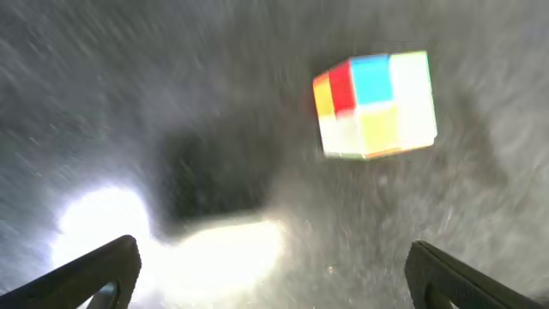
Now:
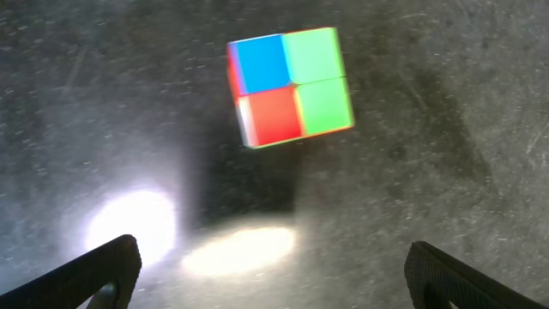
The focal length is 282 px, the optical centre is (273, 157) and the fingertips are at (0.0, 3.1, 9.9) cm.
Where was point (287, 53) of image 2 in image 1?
[391, 73]
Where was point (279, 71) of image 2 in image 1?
[384, 89]
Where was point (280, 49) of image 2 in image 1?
[386, 69]
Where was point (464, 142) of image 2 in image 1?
[490, 156]
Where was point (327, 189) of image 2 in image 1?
[386, 193]
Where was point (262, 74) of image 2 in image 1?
[372, 90]
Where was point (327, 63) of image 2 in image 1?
[420, 84]
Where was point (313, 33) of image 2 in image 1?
[412, 56]
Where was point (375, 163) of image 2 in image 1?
[424, 171]
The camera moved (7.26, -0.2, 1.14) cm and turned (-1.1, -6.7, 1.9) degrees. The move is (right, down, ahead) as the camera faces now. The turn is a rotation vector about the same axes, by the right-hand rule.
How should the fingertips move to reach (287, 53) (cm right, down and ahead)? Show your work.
Same point in image 1: (391, 73)
Lens distortion: small
With the camera's turn undone = (391, 73) rotated by (1.1, 6.7, -1.9) degrees = (430, 57)
Shift in x = 430 − 287 = 143 px
Pixels from centre = 430 − 273 = 157 px
Depth = (focal length × move right − pixels from centre × move ahead) / shift = (282 × 7.26 − 157 × 1.14) / 143 = (2047.32 − 178.98) / 143 = 1868.34 / 143 = 13.1 cm
Right of the camera = (x − centre x) × depth / focal length = (287 − 273) × 13.1 / 282 = 0.7 cm
Down from the camera = (y − centre y) × depth / focal length = (53 − 157) × 13.1 / 282 = -4.8 cm
From the fingertips = (right, down, depth) − fingertips = (0.7, -4.8, 13.1) − (0.0, 3.1, 9.9) = (0.7, -7.9, 3.2) cm
Between the fingers? no
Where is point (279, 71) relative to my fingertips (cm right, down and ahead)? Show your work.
Same point in image 1: (384, 89)
Lens distortion: small
With the camera's turn undone = (384, 89) rotated by (1.1, 6.7, -1.9) degrees = (422, 75)
Shift in x = 422 − 279 = 143 px
Pixels from centre = 422 − 273 = 149 px
Depth = (focal length × move right − pixels from centre × move ahead) / shift = (282 × 7.26 − 149 × 1.14) / 143 = (2047.32 − 169.86) / 143 = 1877.46 / 143 = 13.1 cm
Right of the camera = (x − centre x) × depth / focal length = (279 − 273) × 13.1 / 282 = 0.3 cm
Down from the camera = (y − centre y) × depth / focal length = (71 − 157) × 13.1 / 282 = -4.0 cm
From the fingertips = (right, down, depth) − fingertips = (0.3, -4.0, 13.1) − (0.0, 3.1, 9.9) = (0.3, -7.1, 3.2) cm
Between the fingers? no
